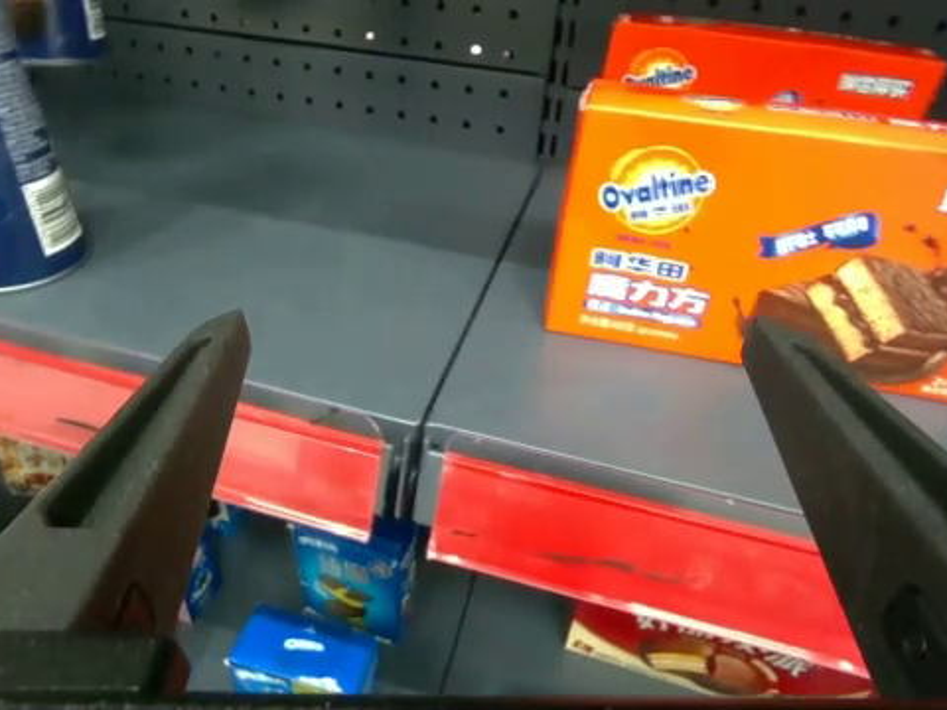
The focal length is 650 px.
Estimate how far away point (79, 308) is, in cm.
29.1
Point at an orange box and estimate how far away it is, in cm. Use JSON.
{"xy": [754, 62], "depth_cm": 35.2}
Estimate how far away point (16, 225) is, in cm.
28.1
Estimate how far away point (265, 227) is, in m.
0.357
